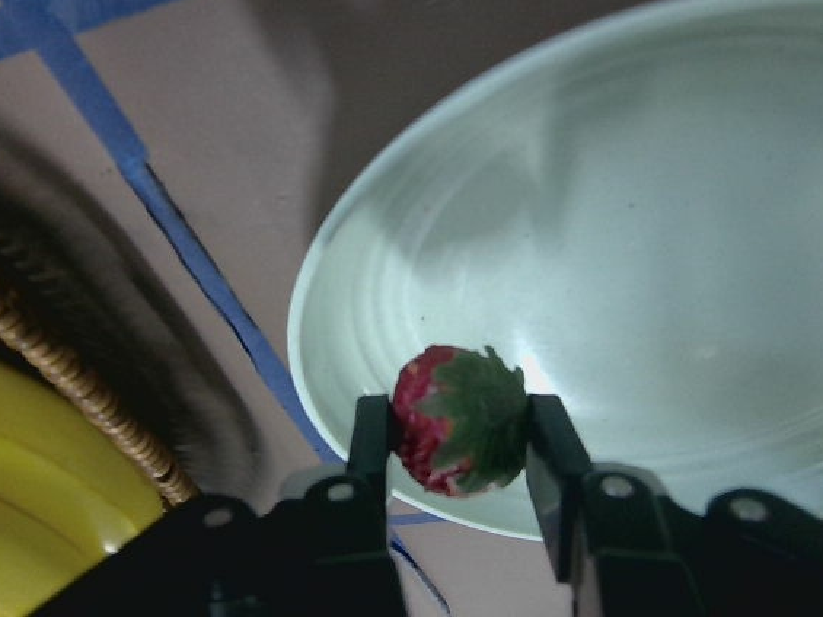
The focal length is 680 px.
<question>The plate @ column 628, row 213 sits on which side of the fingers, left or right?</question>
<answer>Right, I think.</answer>
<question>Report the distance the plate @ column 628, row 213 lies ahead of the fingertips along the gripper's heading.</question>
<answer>Roughly 1.1cm.</answer>
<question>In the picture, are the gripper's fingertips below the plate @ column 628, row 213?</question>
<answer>Yes.</answer>
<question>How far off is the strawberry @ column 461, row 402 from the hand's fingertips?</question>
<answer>I'd put it at 2.6cm.</answer>
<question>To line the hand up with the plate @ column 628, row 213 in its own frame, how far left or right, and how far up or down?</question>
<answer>Move 3.9cm to the right and 5.0cm up.</answer>
